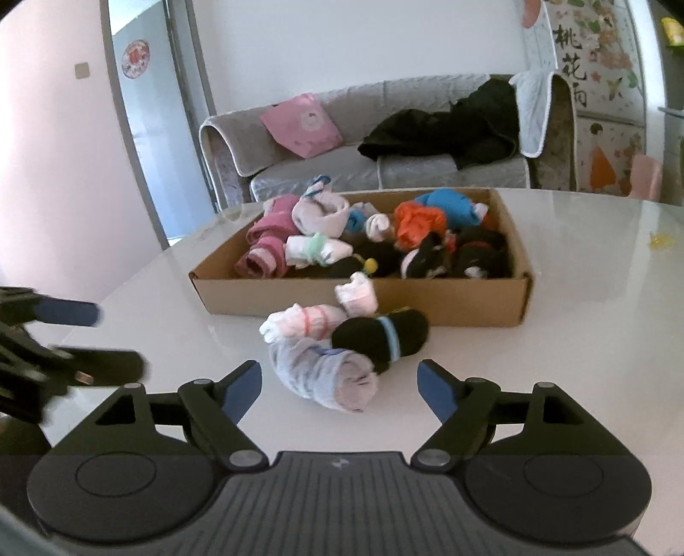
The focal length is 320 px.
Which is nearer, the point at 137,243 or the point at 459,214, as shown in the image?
the point at 459,214

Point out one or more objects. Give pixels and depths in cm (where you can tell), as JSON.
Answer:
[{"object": "grey sofa", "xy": [385, 171], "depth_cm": 112.0}, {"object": "cardboard box", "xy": [449, 304], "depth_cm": 22.4}, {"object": "pink band", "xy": [307, 321]}, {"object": "blue band", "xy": [393, 343]}]

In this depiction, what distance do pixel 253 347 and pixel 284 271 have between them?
86 millimetres

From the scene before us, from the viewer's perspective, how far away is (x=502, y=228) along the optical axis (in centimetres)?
28.3

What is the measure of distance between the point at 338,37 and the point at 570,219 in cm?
171.0

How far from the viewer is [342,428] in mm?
185

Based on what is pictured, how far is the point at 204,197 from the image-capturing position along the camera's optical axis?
2.032 m

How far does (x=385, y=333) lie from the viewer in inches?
7.55

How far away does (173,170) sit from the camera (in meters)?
1.930

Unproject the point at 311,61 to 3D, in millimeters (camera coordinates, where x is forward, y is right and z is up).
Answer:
(1483, -182, 1343)

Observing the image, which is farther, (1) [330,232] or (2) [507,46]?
(2) [507,46]

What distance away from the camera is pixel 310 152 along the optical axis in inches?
56.42

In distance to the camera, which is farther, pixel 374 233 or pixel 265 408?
pixel 374 233

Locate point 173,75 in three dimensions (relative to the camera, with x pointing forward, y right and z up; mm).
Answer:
(1503, -1119, 1429)

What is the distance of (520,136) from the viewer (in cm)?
89.9

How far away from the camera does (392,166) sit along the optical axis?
3.669 feet

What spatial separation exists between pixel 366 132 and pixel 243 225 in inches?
48.78

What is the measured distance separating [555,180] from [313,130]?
45.42 inches
